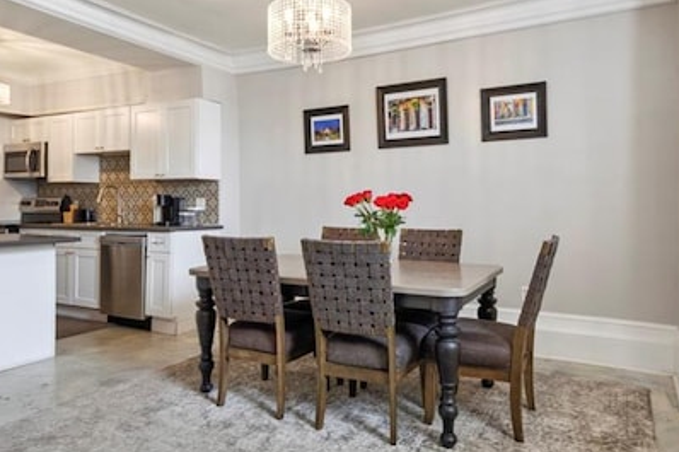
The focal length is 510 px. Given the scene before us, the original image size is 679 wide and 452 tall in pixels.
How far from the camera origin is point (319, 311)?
251 cm

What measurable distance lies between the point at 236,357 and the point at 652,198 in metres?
2.86

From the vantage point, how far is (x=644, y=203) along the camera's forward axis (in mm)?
3323

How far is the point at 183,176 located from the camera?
191 inches

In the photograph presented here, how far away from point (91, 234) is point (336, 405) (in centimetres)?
334

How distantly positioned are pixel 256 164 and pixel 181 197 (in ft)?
2.79

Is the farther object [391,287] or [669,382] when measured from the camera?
[669,382]

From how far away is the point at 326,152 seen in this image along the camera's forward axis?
15.3 ft

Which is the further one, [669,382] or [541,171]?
[541,171]

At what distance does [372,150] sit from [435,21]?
1181mm

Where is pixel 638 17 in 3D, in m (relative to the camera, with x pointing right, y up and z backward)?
(2.03, 1.41, -3.28)

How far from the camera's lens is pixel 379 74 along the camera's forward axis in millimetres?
4359

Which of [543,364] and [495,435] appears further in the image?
[543,364]

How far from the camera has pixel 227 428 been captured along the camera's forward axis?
2.63m

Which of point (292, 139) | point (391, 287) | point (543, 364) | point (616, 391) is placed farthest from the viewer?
point (292, 139)

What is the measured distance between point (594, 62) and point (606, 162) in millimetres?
715

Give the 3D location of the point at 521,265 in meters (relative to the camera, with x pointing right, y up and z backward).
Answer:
(1.38, -0.29, -3.78)

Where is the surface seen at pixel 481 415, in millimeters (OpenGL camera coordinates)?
(761, -1000, -2682)

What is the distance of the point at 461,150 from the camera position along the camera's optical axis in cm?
400

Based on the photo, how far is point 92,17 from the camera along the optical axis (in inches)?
149

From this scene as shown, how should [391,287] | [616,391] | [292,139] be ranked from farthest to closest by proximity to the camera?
[292,139] > [616,391] > [391,287]

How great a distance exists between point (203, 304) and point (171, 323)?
1.71m

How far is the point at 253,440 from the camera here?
249 centimetres
